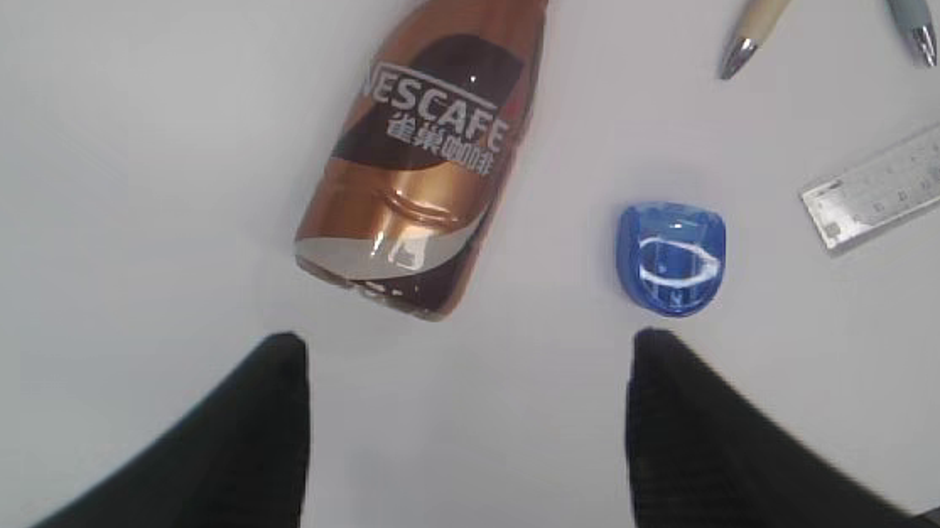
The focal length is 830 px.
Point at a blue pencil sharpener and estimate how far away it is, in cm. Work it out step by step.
Position in the image: (672, 243)
Opposite edges: (671, 204), (671, 316)
Span in the image = 316 - 204 = 112 px
Physical span ≈ 4.0 cm
Distance from the camera = focal length · physical span / span in the image = 830 · 4.0 / 112 = 29.6 cm
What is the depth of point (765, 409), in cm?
32.0
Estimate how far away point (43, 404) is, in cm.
29.0
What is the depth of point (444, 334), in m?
0.31
